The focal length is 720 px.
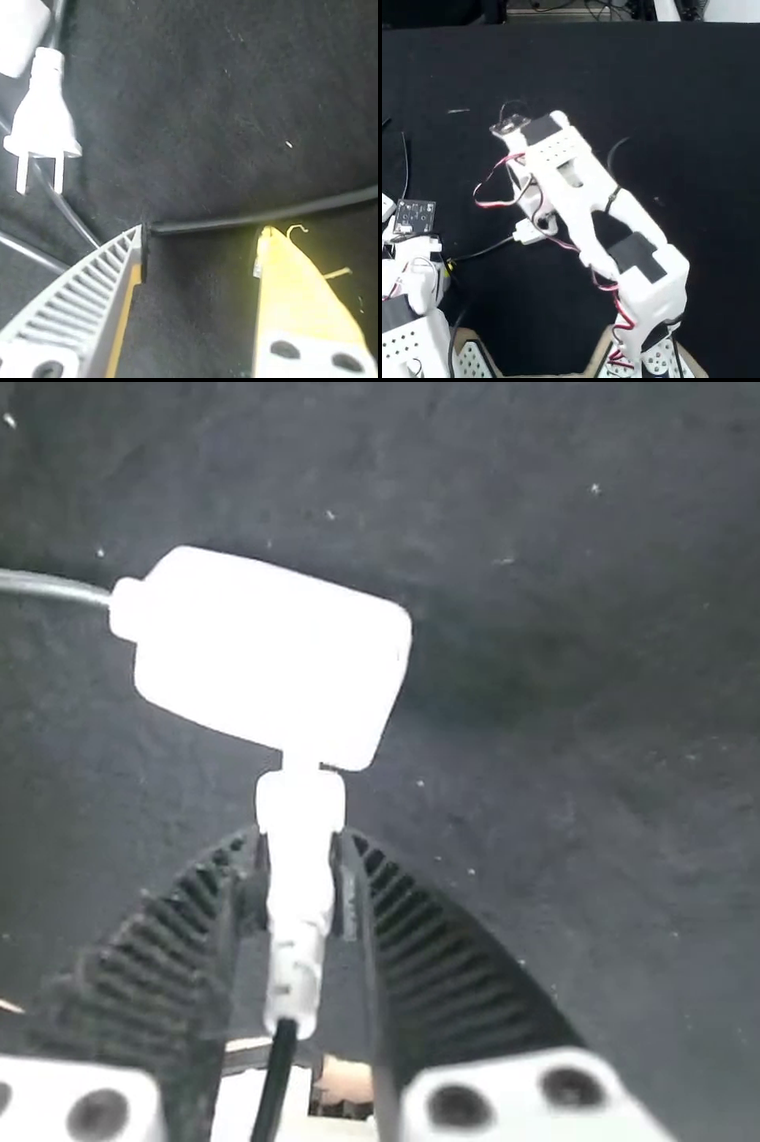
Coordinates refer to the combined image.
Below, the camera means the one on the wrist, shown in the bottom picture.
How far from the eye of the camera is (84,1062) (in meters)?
0.077

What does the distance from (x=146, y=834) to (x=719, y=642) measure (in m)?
0.140

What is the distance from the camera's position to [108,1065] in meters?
0.077

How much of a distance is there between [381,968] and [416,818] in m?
0.085

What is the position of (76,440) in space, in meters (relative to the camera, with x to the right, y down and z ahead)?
(-0.054, -0.058, 0.125)

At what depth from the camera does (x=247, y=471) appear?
128 millimetres

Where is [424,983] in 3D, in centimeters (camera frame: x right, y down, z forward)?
(0.6, 2.8, 9.3)

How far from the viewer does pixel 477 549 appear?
13.6cm

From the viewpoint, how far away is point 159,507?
13.2 cm

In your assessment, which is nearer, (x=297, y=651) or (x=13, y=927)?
(x=297, y=651)

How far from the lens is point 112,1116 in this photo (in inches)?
2.91

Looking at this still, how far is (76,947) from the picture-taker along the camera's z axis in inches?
8.46

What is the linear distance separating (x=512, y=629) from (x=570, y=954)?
108 mm

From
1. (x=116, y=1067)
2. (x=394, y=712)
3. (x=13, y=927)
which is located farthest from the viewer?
(x=13, y=927)

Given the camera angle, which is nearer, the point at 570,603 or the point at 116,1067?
the point at 116,1067

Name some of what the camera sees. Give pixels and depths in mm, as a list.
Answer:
- white outlet socket [263, 656]: 131 mm

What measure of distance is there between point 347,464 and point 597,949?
151 mm

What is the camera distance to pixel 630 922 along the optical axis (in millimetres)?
202
